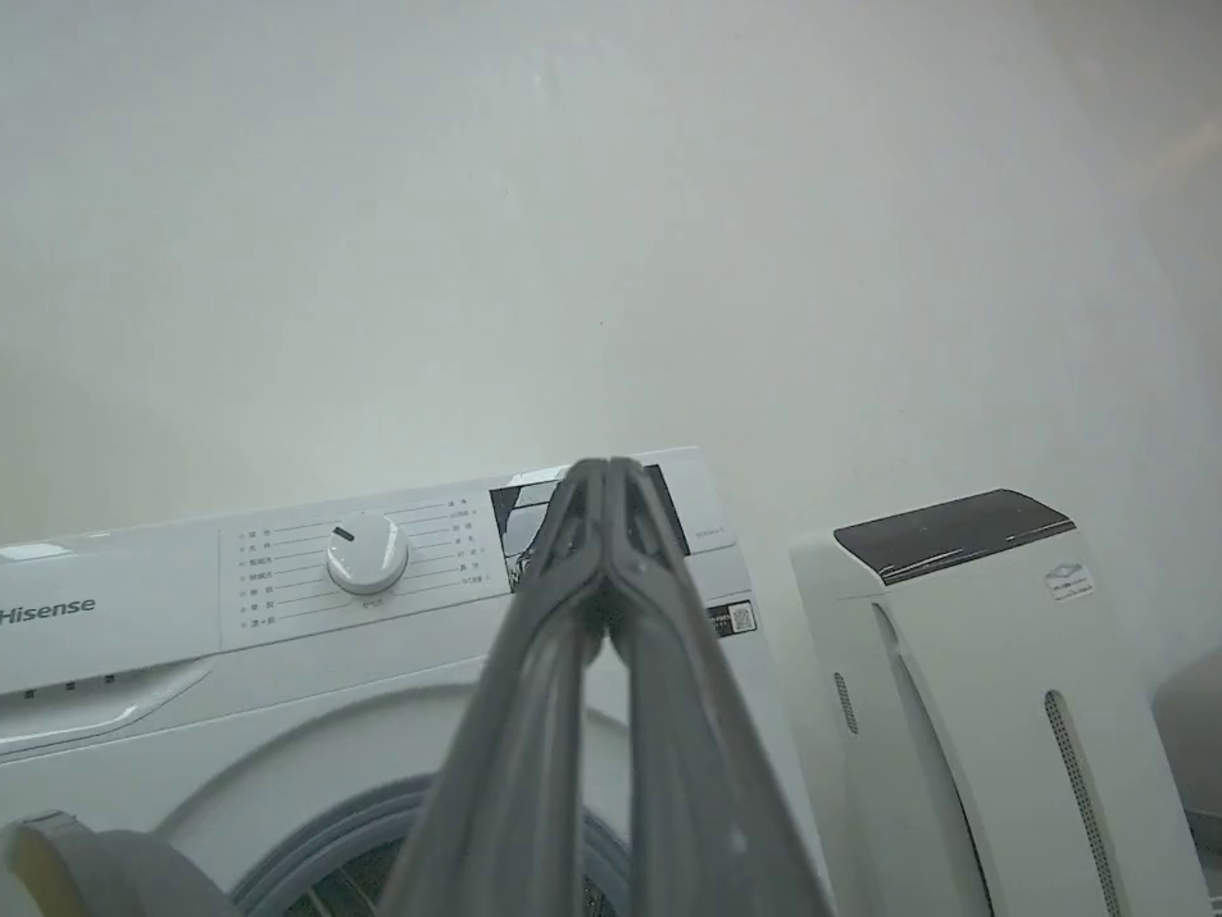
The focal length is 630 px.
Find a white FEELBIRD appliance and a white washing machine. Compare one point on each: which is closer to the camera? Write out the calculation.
White FEELBIRD appliance: pixel (982, 685), depth: about 74.0 cm
White washing machine: pixel (59, 659), depth: about 37.7 cm
Depths: 37.7 < 74.0
Closer: white washing machine
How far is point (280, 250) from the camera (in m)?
1.026
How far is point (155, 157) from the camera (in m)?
1.013
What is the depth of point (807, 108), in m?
1.313
